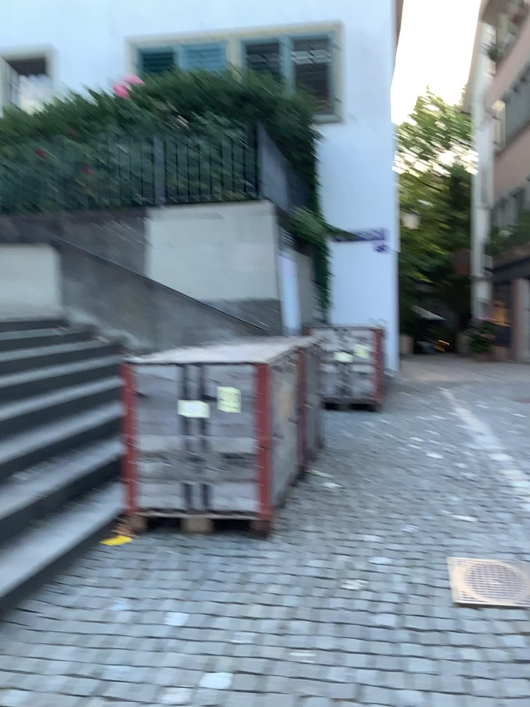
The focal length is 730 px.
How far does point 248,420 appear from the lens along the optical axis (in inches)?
150

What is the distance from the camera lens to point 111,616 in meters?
2.87

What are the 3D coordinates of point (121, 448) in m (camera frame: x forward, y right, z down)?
(3.94, -0.78, 0.51)

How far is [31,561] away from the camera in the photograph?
3.23 meters

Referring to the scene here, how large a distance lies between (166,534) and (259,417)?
0.80 meters

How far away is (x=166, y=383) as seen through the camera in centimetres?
386

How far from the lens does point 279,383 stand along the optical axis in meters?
4.06

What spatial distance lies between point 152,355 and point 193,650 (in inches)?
69.7

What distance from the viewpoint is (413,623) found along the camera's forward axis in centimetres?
282

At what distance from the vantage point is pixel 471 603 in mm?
2982

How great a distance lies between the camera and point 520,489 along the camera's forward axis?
454cm

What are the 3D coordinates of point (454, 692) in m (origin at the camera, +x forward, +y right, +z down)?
(2.35, 0.61, 1.09)

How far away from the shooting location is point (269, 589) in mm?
3140

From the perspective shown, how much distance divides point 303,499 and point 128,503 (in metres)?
1.10

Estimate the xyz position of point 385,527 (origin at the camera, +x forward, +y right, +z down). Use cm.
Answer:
(393, 65, 94)

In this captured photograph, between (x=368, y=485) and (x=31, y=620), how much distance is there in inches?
96.4
